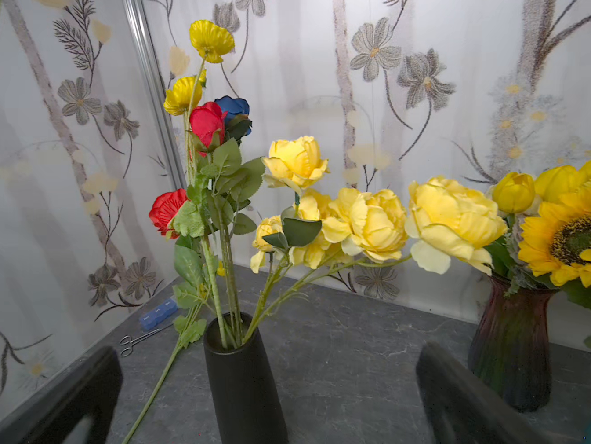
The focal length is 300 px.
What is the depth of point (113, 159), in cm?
79.2
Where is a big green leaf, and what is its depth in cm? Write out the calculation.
Pixel: (299, 229)
Opposite edges: (283, 232), (319, 232)
Span in the image = 319 − 283 = 36 px
Physical span ≈ 3.0 cm
Depth = focal length × physical span ÷ span in the image = 300 × 3.0 ÷ 36 = 25.0 cm
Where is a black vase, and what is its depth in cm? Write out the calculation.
Pixel: (247, 405)
Opposite edges: (213, 400), (275, 386)
Span in the image = √((275 − 213)² + (400 − 386)²) = 64 px
Physical span ≈ 8.3 cm
Depth = focal length × physical span ÷ span in the image = 300 × 8.3 ÷ 64 = 38.9 cm
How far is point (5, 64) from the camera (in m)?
0.602
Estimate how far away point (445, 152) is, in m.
0.561
